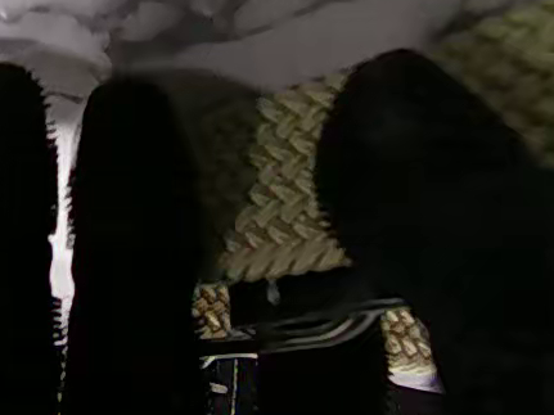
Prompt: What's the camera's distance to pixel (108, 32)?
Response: 10.6 cm.

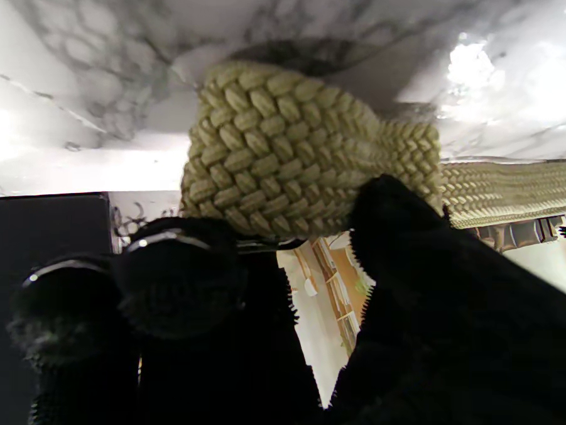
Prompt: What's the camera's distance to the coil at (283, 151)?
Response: 7.5 cm.

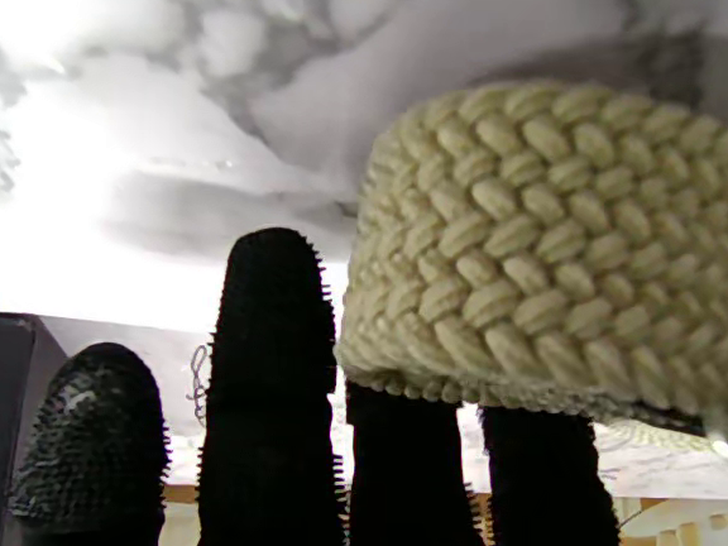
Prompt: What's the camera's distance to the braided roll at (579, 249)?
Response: 6.7 cm.

